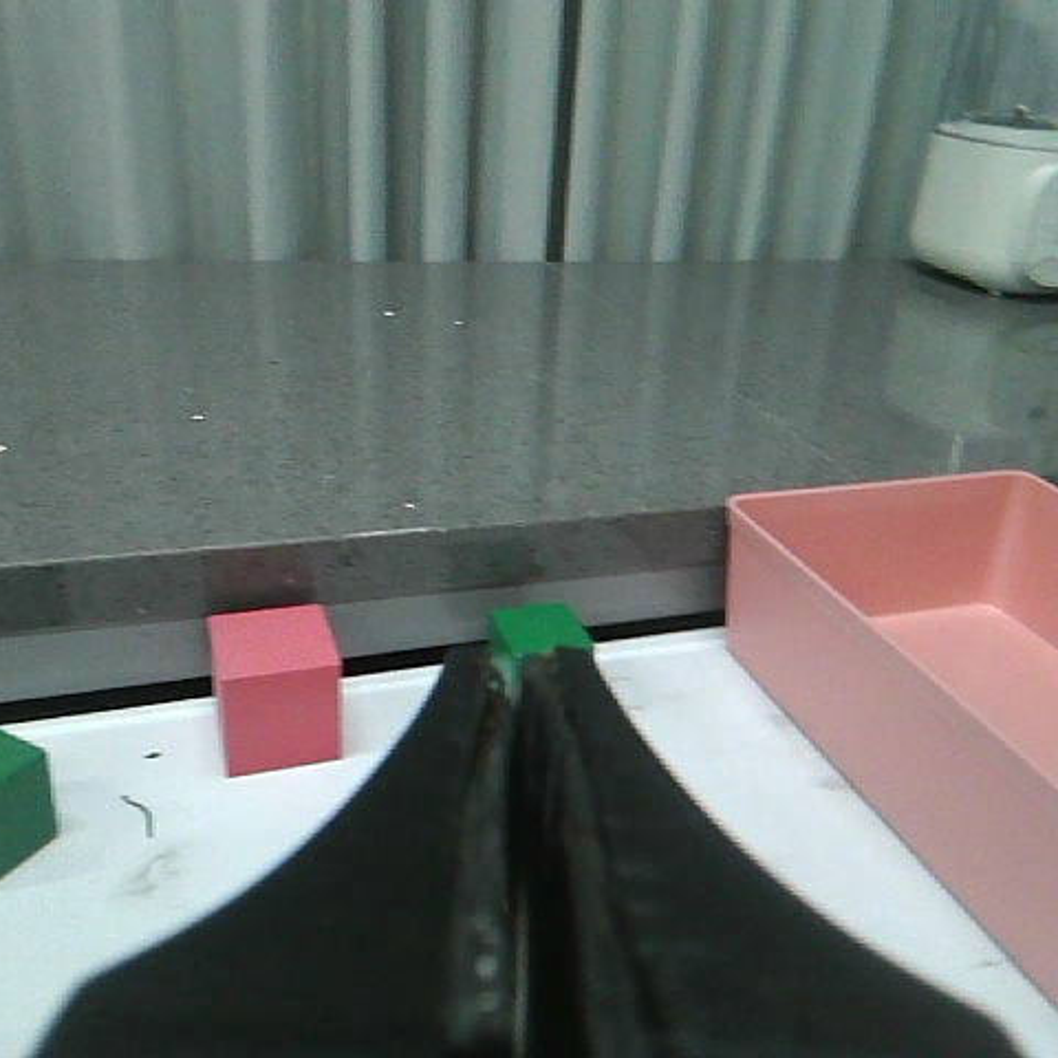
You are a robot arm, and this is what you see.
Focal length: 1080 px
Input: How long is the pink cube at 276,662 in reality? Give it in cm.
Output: 8.4 centimetres
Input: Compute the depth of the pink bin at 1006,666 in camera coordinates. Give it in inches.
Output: 27.5 inches
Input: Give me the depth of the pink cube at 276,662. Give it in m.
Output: 0.549 metres
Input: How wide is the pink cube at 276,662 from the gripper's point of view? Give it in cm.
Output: 5.9 centimetres
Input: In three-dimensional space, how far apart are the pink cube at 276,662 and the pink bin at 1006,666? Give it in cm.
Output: 45.9 centimetres
